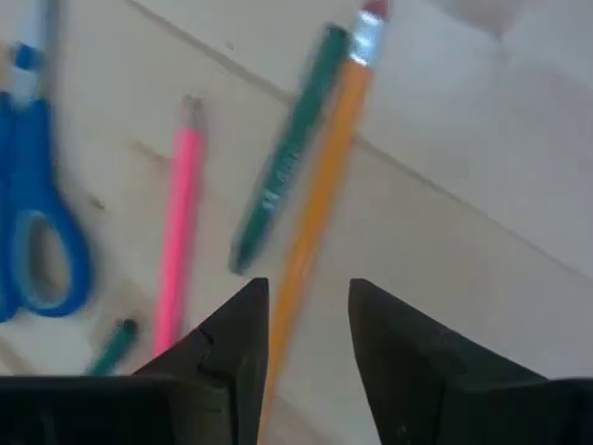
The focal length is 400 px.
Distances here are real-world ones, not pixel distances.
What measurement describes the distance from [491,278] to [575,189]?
0.034 m

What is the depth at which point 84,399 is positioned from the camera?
0.034m

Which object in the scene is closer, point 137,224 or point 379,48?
point 379,48

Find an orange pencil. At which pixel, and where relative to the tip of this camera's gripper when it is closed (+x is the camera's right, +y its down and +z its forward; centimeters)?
(316, 210), offset (0.3, -2.4, 2.6)

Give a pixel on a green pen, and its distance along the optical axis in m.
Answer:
(287, 167), 0.137 m

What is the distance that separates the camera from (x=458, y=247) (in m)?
0.129

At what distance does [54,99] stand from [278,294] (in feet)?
0.405

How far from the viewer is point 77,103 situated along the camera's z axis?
6.26 inches

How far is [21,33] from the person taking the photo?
162 mm

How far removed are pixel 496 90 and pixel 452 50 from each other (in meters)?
0.018

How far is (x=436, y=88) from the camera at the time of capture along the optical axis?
0.125 metres

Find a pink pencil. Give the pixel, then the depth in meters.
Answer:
(174, 236), 0.150 meters

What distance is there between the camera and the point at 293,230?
0.141 metres

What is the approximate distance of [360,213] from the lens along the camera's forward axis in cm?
13.5

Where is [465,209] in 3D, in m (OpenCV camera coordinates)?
(0.052, -0.004, 0.127)

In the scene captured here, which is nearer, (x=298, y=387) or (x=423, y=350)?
(x=423, y=350)

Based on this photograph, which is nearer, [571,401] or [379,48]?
[571,401]

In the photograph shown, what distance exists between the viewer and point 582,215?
0.119 m

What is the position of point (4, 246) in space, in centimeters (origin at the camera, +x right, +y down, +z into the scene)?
(-12.7, 1.1, 16.5)

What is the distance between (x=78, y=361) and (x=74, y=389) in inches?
6.61
